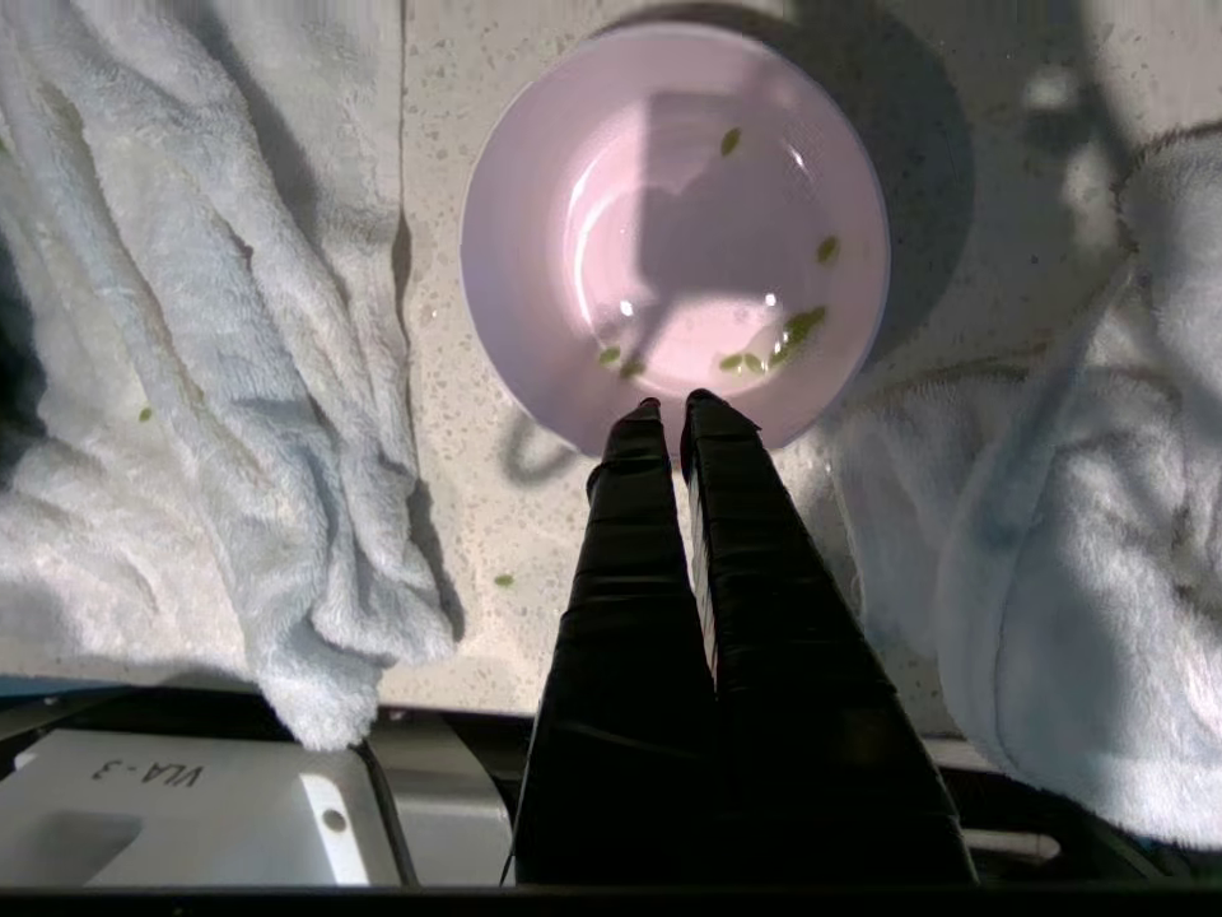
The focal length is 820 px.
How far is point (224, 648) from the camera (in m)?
0.382
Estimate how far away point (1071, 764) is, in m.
0.239
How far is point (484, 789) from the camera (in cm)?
35.3
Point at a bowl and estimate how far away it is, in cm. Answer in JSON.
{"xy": [671, 217], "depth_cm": 26.0}
